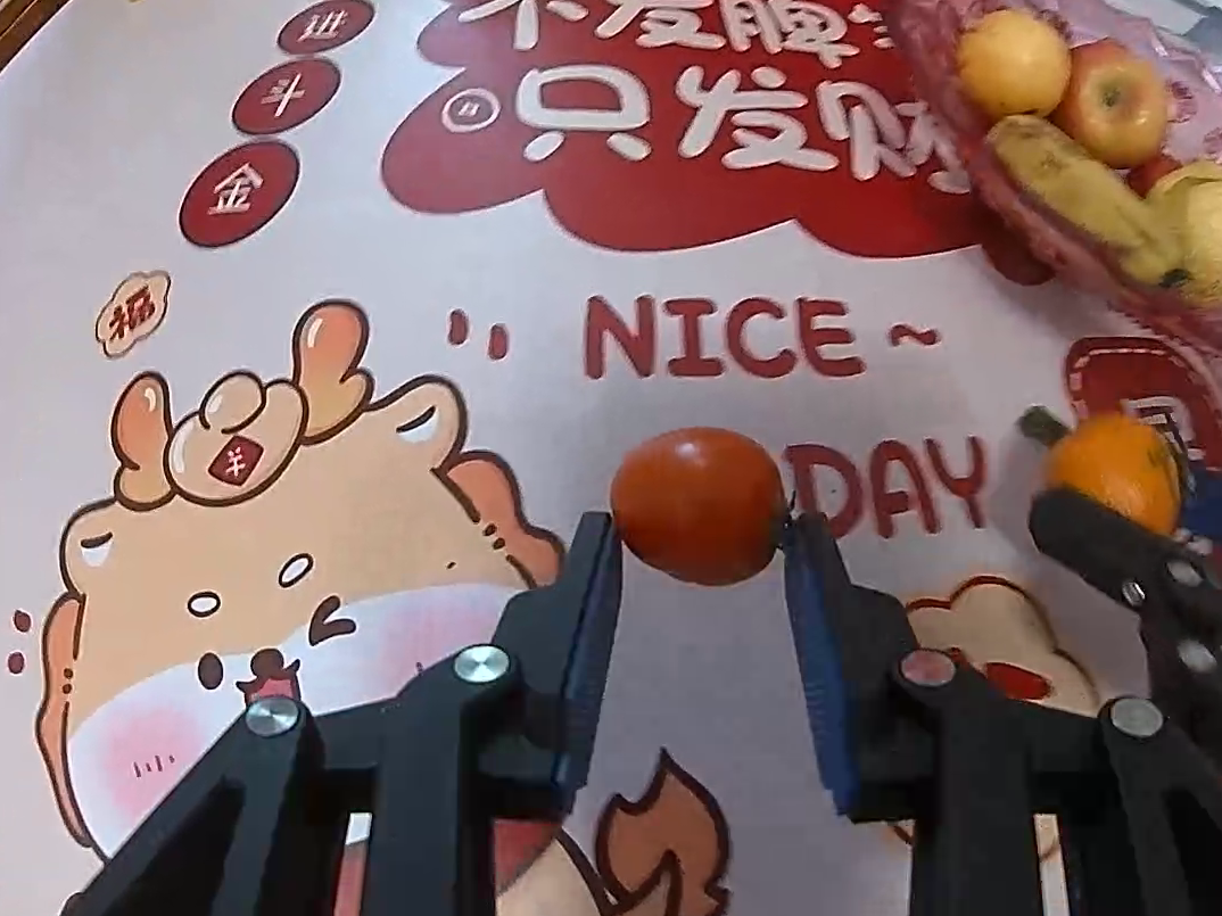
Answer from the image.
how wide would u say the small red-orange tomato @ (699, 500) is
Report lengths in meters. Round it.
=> Best guess: 0.03 m.
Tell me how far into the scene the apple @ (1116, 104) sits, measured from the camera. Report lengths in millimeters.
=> Roughly 274 mm from the viewpoint.
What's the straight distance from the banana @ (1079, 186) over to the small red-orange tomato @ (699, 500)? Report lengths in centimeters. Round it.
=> Roughly 18 cm in a straight line.
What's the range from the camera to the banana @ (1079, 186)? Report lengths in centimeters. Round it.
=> Somewhere near 21 cm.
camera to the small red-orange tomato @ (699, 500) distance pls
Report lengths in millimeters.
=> It's about 107 mm away.
